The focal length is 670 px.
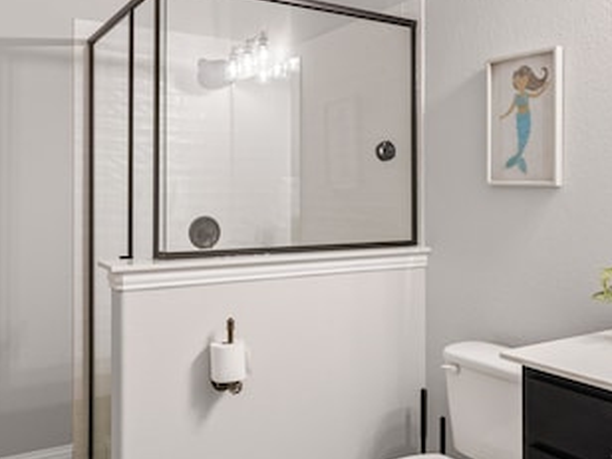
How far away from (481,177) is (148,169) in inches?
45.5

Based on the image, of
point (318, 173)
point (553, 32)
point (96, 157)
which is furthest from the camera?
point (96, 157)

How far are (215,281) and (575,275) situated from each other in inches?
45.3

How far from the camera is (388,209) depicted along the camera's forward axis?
2668mm

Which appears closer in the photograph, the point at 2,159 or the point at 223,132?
the point at 223,132

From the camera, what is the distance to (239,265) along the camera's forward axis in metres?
2.26

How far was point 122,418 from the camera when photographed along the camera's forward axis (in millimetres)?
2106

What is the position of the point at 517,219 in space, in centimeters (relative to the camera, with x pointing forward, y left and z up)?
(226, -72, 3)

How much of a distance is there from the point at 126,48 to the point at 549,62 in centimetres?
150

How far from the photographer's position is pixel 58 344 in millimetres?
3088

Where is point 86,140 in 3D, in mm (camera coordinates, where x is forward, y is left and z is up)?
(3126, 982, 400)

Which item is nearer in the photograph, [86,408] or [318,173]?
[318,173]

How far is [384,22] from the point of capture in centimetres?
266

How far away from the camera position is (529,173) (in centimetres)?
220

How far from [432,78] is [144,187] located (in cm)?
117

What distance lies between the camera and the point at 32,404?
3045mm

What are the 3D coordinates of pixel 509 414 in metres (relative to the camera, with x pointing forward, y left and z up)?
(1.96, -0.61, -0.55)

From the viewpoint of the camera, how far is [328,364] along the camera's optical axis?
2475 millimetres

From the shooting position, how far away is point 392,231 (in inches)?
105

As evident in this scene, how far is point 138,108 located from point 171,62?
21 centimetres

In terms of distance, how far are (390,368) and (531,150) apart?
101 centimetres

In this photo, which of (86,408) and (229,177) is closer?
(229,177)

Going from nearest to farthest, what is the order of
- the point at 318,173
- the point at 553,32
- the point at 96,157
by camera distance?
the point at 553,32 → the point at 318,173 → the point at 96,157
